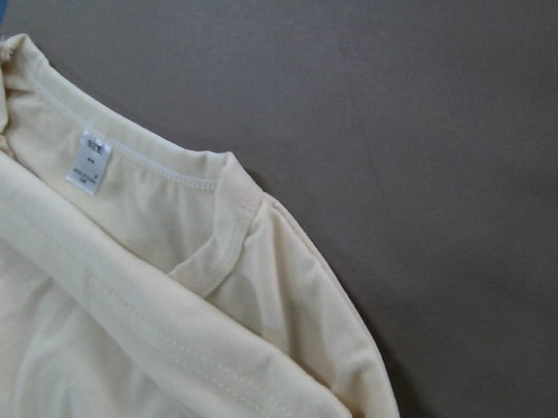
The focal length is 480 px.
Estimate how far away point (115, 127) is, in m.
0.224
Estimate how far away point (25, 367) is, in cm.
22.9
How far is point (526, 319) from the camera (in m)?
0.157
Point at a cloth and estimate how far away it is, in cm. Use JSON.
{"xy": [188, 350], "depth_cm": 18.1}
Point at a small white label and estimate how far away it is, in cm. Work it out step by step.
Location: (85, 174)
Endpoints: (80, 188), (98, 139)
Apparent size = √((98 - 80)² + (188 - 139)²) = 52 px
Real size ≈ 2.6 cm
Distance from the camera = focal length · real size / apparent size = 480 · 2.6 / 52 = 24.0 cm
